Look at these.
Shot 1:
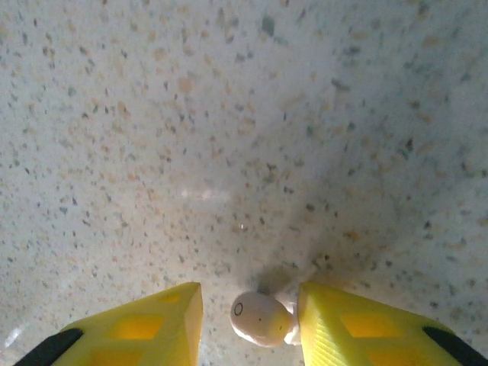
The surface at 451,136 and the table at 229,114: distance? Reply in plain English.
I'd say 52 millimeters.
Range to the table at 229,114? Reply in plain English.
Its depth is about 80 millimeters.
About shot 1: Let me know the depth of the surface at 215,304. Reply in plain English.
It's 117 millimeters away.
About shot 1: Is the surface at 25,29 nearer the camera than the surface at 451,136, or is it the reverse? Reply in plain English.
The nearer one is the surface at 451,136.
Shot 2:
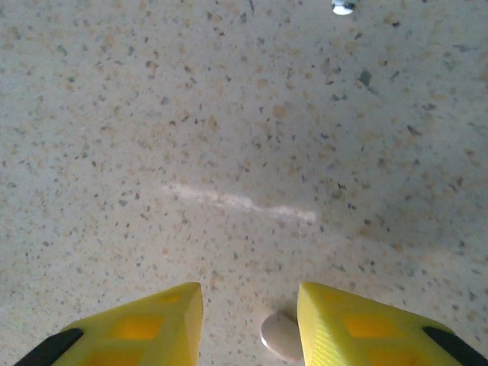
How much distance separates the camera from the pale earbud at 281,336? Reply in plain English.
It's roughly 130 millimeters from the lens.
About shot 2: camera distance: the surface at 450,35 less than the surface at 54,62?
yes
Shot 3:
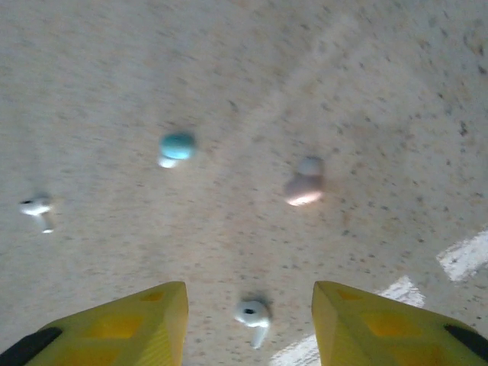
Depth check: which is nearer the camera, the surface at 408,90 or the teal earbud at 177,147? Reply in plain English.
Pretty sure it's the surface at 408,90.
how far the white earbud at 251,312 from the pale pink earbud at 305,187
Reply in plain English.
Somewhere around 89 millimeters.
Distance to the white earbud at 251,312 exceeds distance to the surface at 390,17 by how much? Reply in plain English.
By about 50 millimeters.
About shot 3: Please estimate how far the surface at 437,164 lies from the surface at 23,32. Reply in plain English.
It comes to 314 millimeters.
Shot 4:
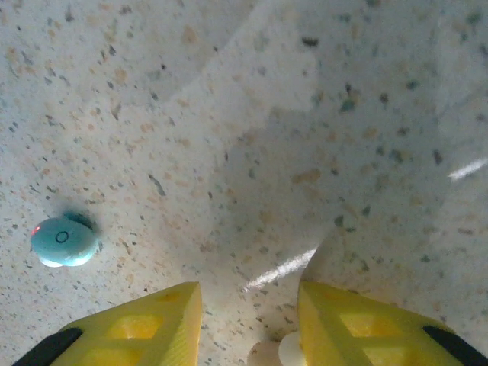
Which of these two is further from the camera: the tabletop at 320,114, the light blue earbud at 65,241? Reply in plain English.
Looks like the light blue earbud.
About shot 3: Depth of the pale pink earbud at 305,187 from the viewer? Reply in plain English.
The camera is 170 millimeters from the pale pink earbud at 305,187.
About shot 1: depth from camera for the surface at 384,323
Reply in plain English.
Estimated at 67 millimeters.
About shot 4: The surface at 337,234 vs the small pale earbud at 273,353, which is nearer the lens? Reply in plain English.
the surface at 337,234
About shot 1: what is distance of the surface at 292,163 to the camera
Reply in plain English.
The depth is 80 millimeters.
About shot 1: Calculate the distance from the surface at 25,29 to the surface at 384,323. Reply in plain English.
Just about 129 millimeters.
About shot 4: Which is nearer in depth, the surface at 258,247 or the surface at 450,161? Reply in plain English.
The surface at 450,161 is the nearer one.
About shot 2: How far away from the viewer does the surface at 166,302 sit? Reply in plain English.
Maybe 76 millimeters.
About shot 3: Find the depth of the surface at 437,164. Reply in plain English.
Maybe 144 millimeters.
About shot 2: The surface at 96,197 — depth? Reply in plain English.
The surface at 96,197 sits about 140 millimeters away.
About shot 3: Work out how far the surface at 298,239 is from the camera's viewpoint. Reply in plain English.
176 millimeters.
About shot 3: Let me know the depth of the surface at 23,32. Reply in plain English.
I'd say 242 millimeters.
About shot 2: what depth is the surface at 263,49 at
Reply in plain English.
Roughly 91 millimeters.
